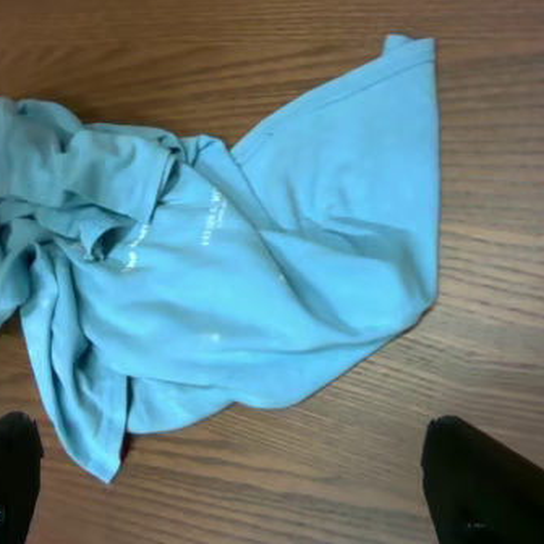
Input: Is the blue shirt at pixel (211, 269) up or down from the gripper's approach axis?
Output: down
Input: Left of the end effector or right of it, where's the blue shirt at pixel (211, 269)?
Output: left
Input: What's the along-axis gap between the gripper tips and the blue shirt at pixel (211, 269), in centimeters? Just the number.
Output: 23.1
